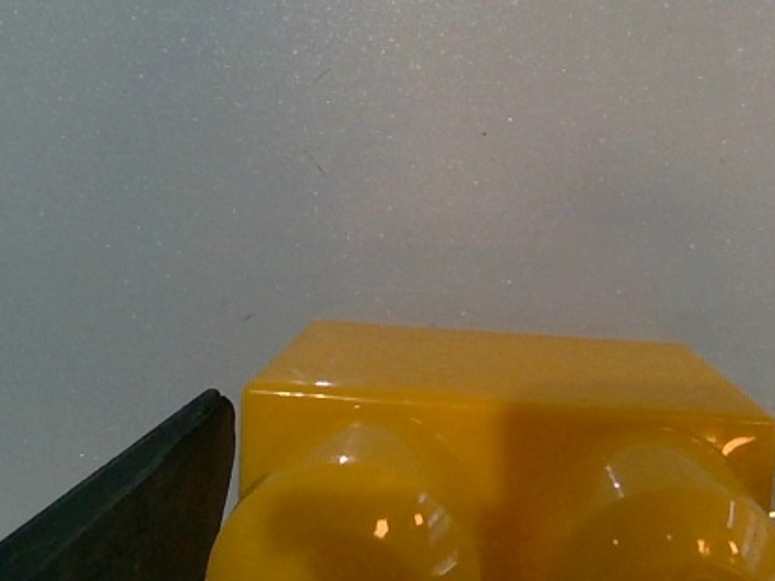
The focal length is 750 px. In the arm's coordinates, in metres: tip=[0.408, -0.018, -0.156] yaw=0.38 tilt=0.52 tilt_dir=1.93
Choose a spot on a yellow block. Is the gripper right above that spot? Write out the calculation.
Yellow block: pixel (508, 434)
Going straight down, the gripper lands at: (532, 423)
Offset right in the image ≈ -0.004 m
Offset up in the image ≈ 0.003 m
Image right, in the arm's axes = (cos(yaw), sin(yaw)) = (cos(0.38), sin(0.38)) = (0.929, 0.371)
Image up, in the arm's axes = (-sin(yaw), cos(yaw)) = (-0.371, 0.929)
Move = offset right × image right + offset up × image up = -0.004 × (0.929, 0.371) + 0.003 × (-0.371, 0.929) = (-0.005, 0.001) m
Goal = tip + move = (0.408, -0.018) + (-0.005, 0.001) = (0.403, -0.017) m
Distance to move = √((-0.005)² + 0.001²) = 0.005 m
Lined up (within 0.02 m)? 0.005 < 0.02, so yes
